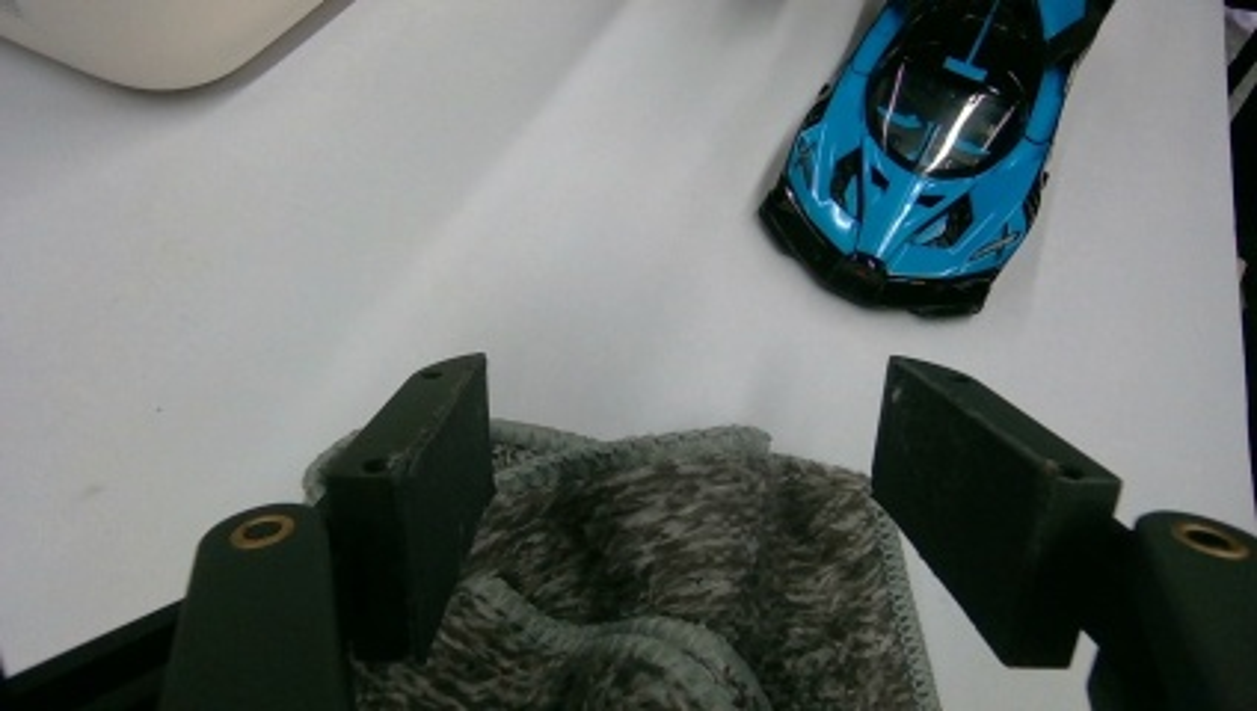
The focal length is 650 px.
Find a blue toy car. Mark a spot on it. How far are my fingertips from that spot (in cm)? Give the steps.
Where the fingertips would meet: at (683, 398), depth ≈ 11.4 cm
Blue toy car: at (902, 202), depth ≈ 17.2 cm
Forward = object depth - fingertip depth = 17.2 - 11.4 = 5.8 cm
Right of the fingertips ≈ 6.4 cm
Down from the fingertips ≈ -4.9 cm
Total distance = sqrt(forward^2 + right^2 + down^2) = sqrt(5.8^2 + 6.4^2 + (-4.9)^2) = 9.9 cm
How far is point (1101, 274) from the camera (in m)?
0.19
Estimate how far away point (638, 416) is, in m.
0.16
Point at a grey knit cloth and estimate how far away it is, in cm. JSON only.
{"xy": [686, 582], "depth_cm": 10.6}
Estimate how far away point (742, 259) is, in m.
0.19
